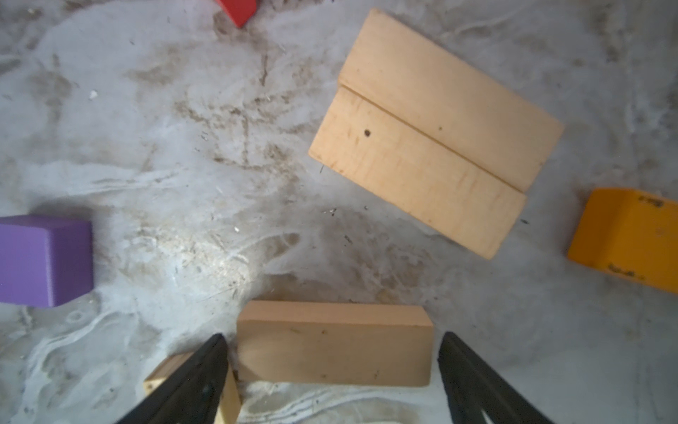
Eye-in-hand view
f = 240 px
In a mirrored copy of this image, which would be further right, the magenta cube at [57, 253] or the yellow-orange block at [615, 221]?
the magenta cube
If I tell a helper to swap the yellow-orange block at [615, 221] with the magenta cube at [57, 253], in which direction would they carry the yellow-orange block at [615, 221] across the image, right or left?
left
